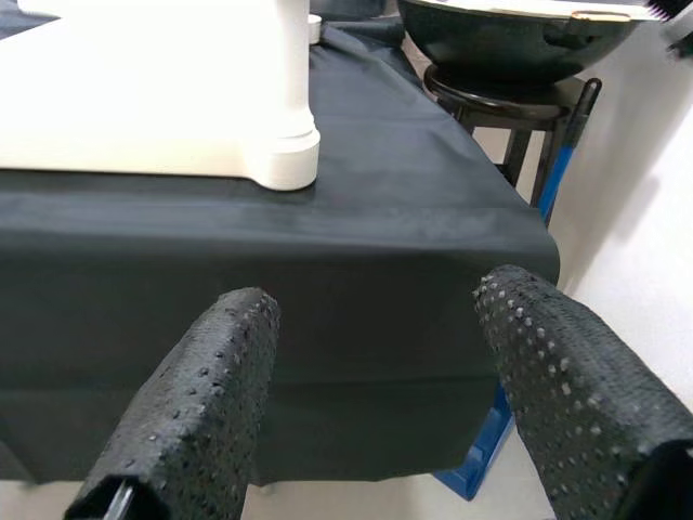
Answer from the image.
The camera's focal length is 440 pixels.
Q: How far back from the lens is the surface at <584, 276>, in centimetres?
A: Roughly 83.4 cm.
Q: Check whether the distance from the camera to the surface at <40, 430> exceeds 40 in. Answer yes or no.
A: No
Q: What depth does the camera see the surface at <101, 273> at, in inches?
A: 12.0 in from the camera.
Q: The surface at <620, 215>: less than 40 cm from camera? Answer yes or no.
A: No
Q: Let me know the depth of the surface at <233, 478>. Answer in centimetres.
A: It's 7.0 cm away.
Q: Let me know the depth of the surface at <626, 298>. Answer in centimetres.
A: It's 72.4 cm away.
